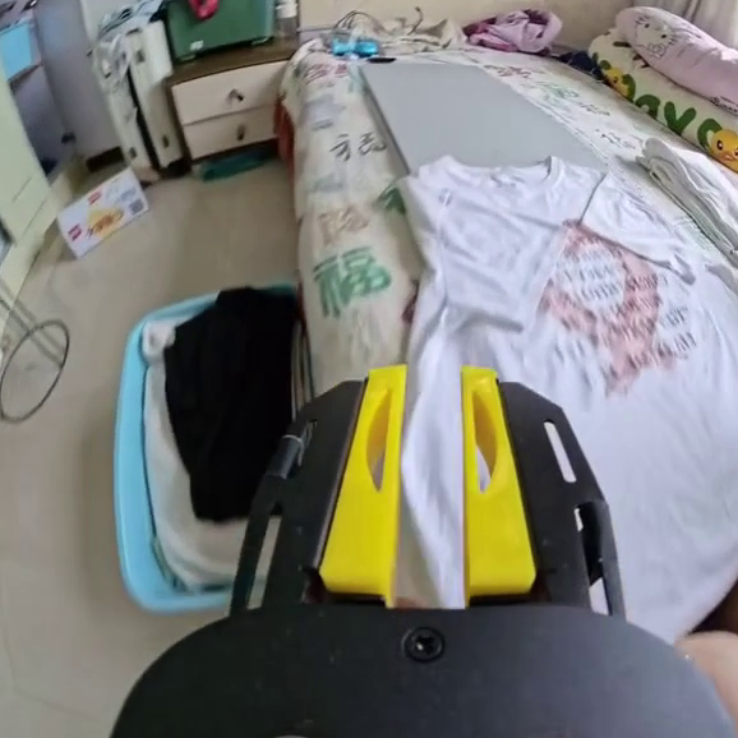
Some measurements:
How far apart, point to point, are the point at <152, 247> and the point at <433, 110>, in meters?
Close to 1.255 m.

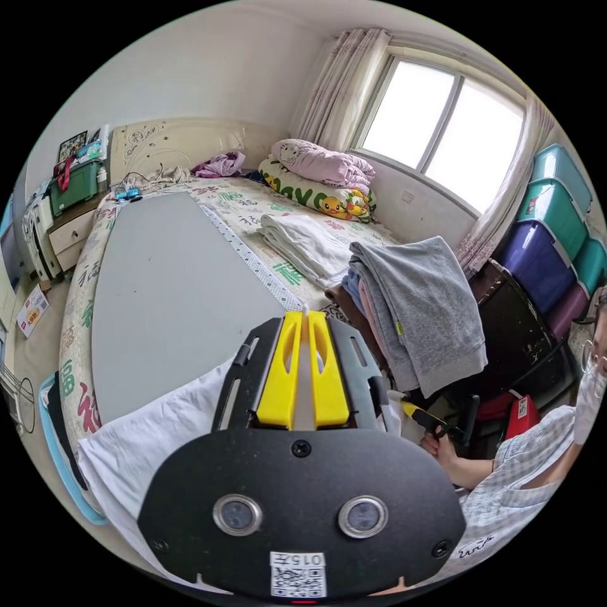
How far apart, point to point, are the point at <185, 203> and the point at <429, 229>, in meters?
Close to 1.910 m.

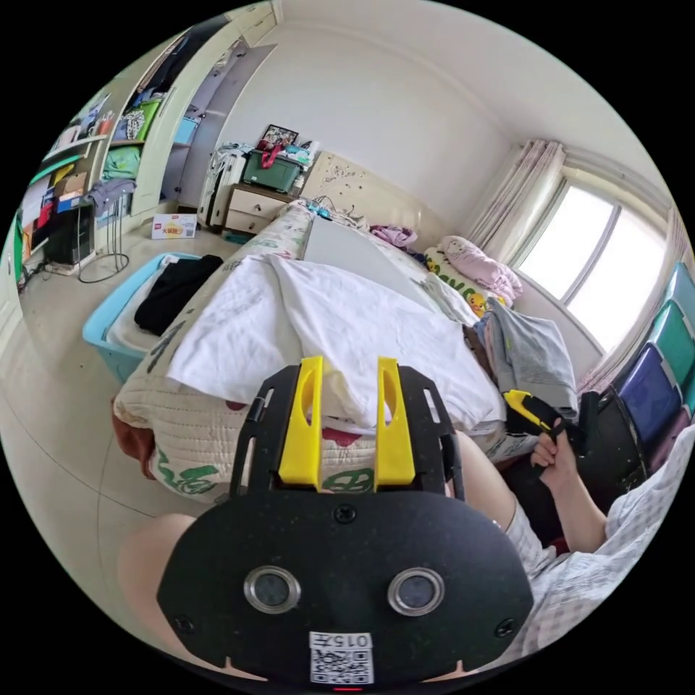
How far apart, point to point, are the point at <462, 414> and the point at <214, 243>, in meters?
Close to 2.153 m.

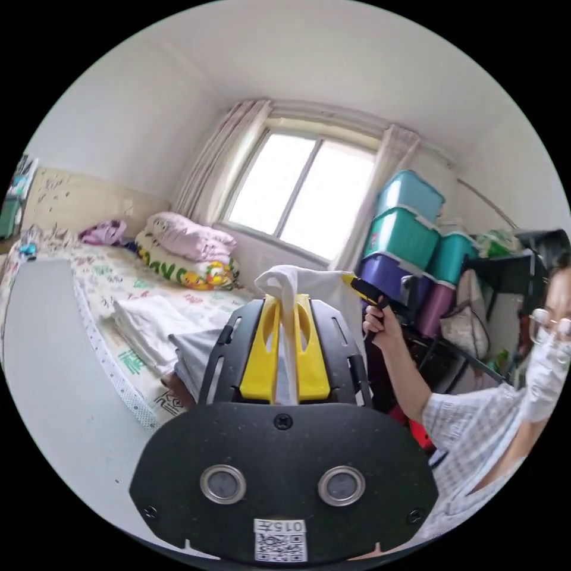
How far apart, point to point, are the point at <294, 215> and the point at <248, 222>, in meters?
Close to 0.618 m.

